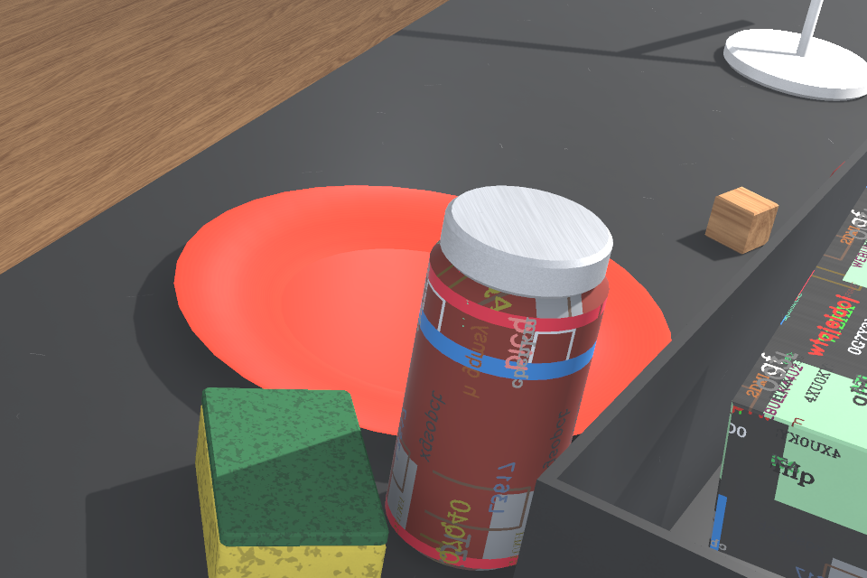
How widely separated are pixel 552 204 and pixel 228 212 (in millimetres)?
263

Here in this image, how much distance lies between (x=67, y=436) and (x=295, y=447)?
0.10m

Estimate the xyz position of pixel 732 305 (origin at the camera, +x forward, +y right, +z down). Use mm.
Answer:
(552, 110, 6)

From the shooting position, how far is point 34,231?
2044 millimetres

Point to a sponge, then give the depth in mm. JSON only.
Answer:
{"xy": [286, 486], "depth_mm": 539}

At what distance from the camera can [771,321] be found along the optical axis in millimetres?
636

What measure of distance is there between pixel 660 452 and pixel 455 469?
0.242 feet

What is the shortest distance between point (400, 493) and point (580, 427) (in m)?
0.11

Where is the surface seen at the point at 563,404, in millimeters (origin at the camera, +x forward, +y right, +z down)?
(538, 46, 41)

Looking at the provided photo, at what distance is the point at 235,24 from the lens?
286.3 centimetres

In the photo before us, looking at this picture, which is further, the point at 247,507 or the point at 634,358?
the point at 634,358

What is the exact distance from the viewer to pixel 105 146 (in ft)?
7.58

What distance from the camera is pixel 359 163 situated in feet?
2.88

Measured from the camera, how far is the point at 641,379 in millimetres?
479

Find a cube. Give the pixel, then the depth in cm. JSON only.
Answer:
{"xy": [741, 219], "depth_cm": 84.6}

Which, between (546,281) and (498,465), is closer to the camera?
(546,281)

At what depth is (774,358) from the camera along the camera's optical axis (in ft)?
1.55

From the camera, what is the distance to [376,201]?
2.645 feet

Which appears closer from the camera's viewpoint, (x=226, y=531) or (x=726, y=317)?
(x=226, y=531)
